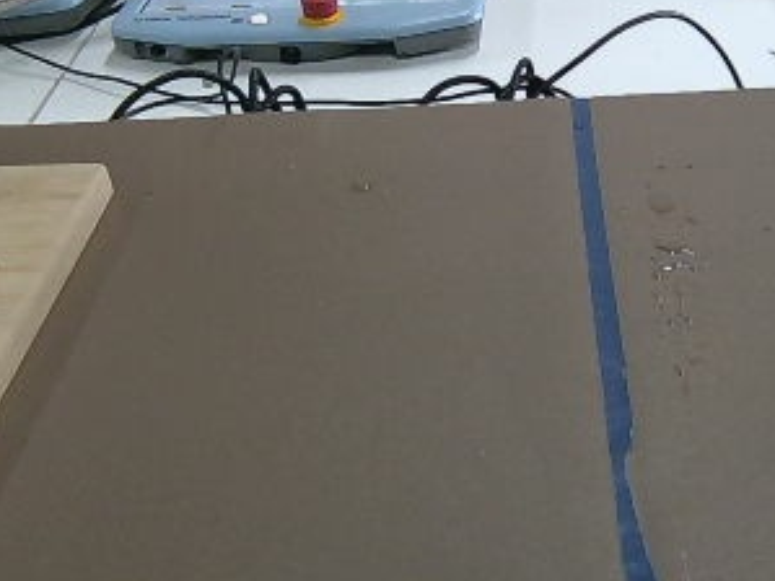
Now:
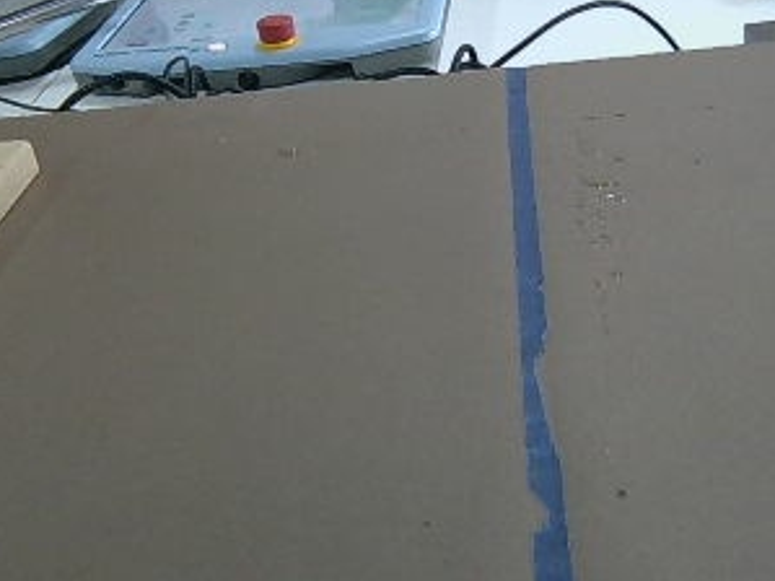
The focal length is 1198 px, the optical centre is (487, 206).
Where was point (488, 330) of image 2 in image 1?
[576, 420]
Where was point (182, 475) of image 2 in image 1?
[295, 572]
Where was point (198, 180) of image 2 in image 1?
[274, 216]
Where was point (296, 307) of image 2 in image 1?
[387, 379]
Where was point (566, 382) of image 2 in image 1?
[656, 488]
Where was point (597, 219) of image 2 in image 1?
[673, 293]
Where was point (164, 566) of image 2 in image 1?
out of view
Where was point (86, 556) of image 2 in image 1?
out of view
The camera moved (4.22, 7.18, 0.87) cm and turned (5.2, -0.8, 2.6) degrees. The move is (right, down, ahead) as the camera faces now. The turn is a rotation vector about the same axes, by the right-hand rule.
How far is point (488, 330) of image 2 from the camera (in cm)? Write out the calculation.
Same point in image 1: (576, 420)
Lens distortion: small
Corrected for the turn = (576, 420) rotated by (-5.2, 0.8, -2.6) degrees = (607, 530)
Parallax in y = 530 - 330 = 200 px
Pixels from centre = 530 - 206 = 324 px
Depth = (focal length · move down - pixels from centre · move ahead) / parallax = (1198 · 7.18 - 324 · 0.87) / 200 = (8601.64 - 281.88) / 200 = 8319.76 / 200 = 41.6 cm
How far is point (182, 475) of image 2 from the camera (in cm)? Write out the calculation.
Same point in image 1: (295, 572)
Lens distortion: small
Corrected for the turn = (295, 572) rotated by (-5.2, 0.8, -2.6) degrees = (326, 702)
Parallax in y = 702 - 475 = 227 px
Pixels from centre = 702 - 206 = 496 px
Depth = (focal length · move down - pixels from centre · move ahead) / parallax = (1198 · 7.18 - 496 · 0.87) / 227 = (8601.64 - 431.52) / 227 = 8170.12 / 227 = 36.0 cm
